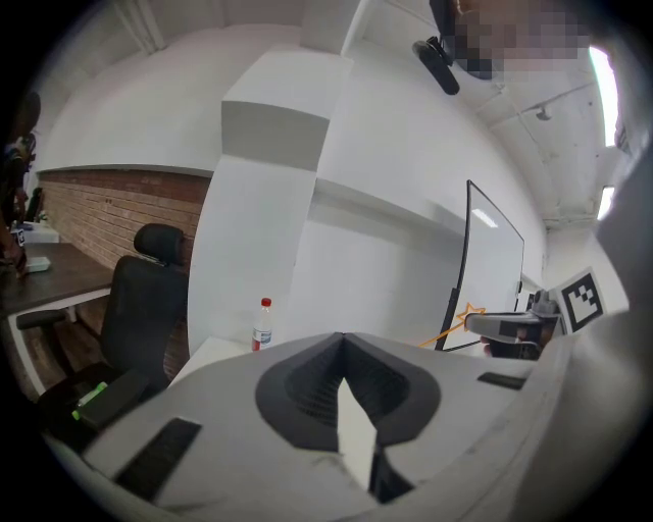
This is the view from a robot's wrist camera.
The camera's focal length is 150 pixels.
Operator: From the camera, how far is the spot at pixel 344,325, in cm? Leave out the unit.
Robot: 77.2
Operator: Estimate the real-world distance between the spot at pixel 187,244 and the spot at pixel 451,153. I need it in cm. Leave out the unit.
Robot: 166.5
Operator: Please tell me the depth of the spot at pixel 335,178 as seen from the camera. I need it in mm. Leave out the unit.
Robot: 577
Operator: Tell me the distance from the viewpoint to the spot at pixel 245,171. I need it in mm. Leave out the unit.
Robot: 474
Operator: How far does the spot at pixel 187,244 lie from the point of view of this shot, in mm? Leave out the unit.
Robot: 592
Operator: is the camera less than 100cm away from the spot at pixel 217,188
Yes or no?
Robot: yes
